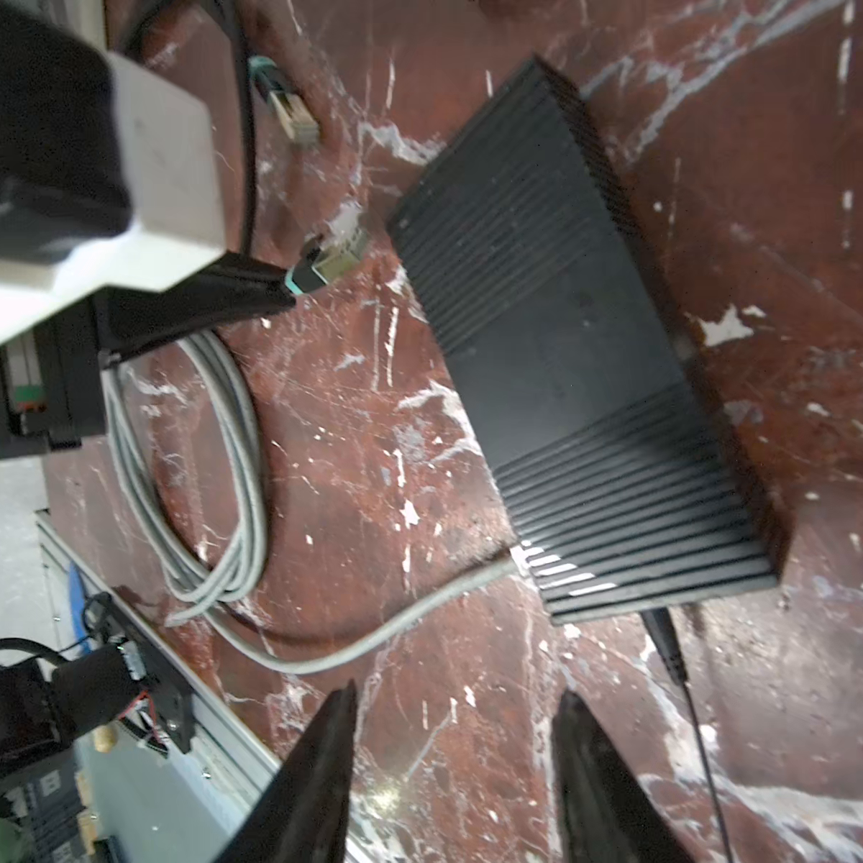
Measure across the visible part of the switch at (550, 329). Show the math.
Physical size ~ 13.8 cm
Edge pixels: (458, 134), (679, 603)
Apparent size = sqrt((679 - 458)**2 + (603 - 134)**2) = 518 px
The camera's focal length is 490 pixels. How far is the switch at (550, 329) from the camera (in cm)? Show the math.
Depth = focal length * physical size / apparent size = 490 * 13.8 / 518 = 13.1 cm
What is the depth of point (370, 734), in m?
0.27
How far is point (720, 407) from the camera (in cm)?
13.2
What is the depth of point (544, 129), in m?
0.13
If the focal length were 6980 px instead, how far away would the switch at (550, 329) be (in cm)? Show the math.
Depth = focal length * physical size / apparent size = 6980 * 13.8 / 518 = 186.0 cm
